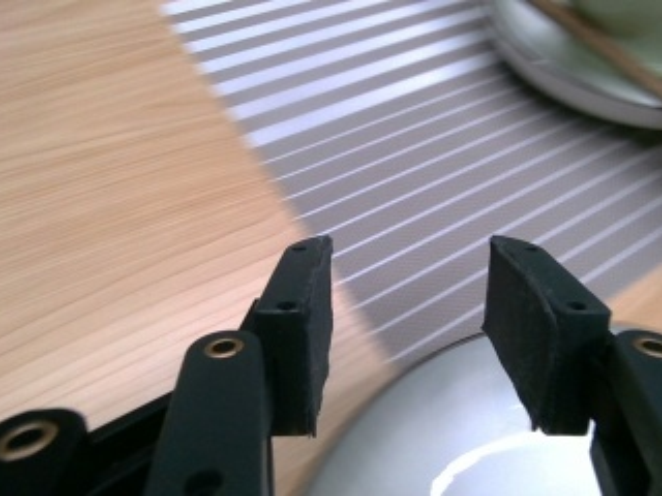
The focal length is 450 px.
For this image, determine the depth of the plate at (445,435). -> 15 cm
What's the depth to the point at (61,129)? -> 24 cm
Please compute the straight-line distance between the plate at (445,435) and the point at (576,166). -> 16 cm
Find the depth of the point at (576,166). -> 22 cm
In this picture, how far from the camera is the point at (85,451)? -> 6 cm
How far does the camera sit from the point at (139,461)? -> 6 cm
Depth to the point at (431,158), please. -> 23 cm
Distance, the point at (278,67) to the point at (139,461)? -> 24 cm
